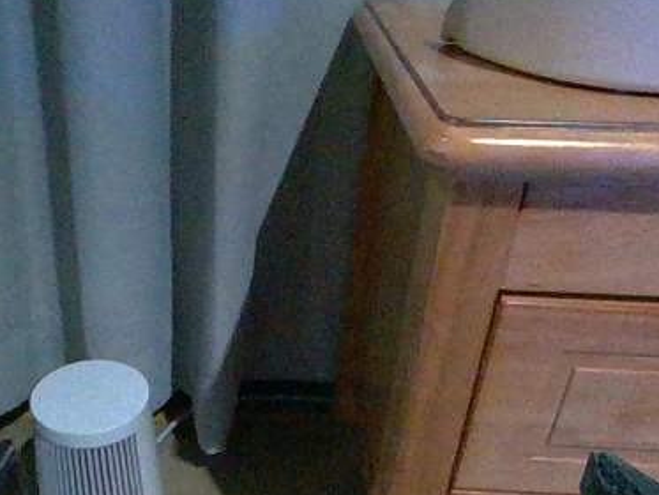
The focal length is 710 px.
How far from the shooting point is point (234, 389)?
2.556 feet

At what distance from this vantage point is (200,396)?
0.77 metres

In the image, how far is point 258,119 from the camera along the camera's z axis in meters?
0.65

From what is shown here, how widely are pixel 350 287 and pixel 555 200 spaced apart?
0.38 metres

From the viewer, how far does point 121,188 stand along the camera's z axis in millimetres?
653

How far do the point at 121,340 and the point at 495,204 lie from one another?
46.8 cm

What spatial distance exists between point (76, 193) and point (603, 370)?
1.588 ft

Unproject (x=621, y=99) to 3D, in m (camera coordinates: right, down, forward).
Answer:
(0.152, -0.076, 0.403)

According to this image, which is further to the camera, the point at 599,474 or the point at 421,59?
the point at 421,59

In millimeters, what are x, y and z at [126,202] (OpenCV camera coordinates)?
(-193, -43, 661)

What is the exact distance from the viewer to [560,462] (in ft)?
1.45

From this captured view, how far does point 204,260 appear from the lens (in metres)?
0.71

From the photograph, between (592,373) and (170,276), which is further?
(170,276)

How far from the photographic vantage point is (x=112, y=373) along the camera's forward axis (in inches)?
28.35

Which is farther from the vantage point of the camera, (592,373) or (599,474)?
(592,373)

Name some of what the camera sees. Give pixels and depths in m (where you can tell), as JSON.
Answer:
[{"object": "small white ribbed appliance", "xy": [101, 469], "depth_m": 0.651}, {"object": "dustpan", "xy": [640, 23]}]

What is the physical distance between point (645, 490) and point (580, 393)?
1.125 ft

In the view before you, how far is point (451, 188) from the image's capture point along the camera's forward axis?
363mm
